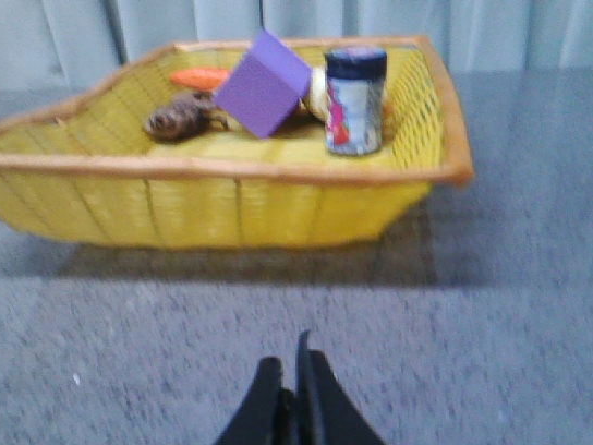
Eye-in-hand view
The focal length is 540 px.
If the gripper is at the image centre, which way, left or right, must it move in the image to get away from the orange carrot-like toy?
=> right
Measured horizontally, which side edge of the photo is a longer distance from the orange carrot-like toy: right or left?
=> right
